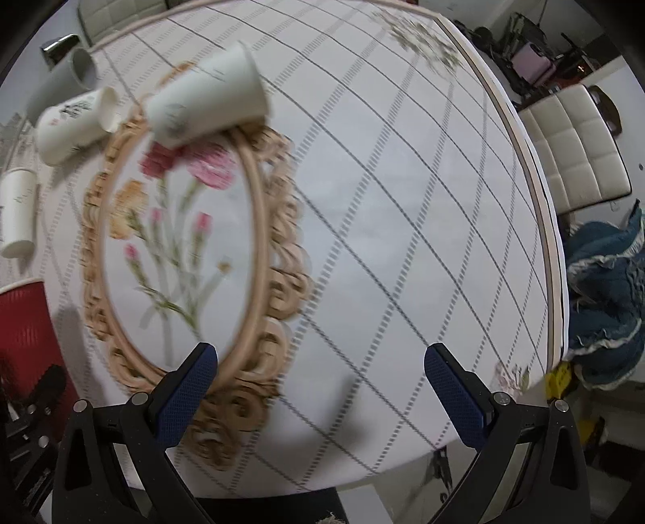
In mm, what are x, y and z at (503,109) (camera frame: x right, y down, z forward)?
(285, -255, 242)

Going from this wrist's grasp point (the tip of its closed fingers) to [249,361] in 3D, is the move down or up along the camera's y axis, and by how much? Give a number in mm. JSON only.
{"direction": "down", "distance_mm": 30}

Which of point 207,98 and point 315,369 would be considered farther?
point 315,369

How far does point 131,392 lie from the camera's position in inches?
6.15

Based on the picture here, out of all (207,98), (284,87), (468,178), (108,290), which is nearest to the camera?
(207,98)

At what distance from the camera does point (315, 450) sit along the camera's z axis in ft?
0.580

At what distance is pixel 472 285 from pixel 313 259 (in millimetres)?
154

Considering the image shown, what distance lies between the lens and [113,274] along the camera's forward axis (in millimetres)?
161

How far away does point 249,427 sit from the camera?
0.171 metres

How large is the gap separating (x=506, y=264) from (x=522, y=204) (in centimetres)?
9.4

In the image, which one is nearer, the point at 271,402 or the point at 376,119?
the point at 271,402

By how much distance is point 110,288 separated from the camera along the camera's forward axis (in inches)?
6.29

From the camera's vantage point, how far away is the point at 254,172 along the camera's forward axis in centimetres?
18.4

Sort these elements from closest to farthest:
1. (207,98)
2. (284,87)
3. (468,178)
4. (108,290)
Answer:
(207,98) < (108,290) < (284,87) < (468,178)

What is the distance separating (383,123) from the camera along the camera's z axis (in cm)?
20.4

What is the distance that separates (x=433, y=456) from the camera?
192 mm

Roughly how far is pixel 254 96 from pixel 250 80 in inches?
0.53

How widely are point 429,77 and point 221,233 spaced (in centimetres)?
31.3

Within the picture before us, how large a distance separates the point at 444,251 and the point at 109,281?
11.89 inches

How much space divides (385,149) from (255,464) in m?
0.308

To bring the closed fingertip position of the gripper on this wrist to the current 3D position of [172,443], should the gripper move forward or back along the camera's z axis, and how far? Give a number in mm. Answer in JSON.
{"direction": "back", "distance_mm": 70}

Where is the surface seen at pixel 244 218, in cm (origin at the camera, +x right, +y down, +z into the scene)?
(-5.8, -4.2, 18.1)

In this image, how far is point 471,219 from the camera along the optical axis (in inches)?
8.36

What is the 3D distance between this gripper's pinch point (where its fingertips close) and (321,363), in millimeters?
63

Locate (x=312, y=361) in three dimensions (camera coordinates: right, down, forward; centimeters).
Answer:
(-0.6, 6.7, 18.2)

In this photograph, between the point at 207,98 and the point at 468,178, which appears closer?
the point at 207,98

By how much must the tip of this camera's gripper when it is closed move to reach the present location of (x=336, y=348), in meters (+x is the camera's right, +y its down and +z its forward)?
(0.011, 0.021, 0.056)
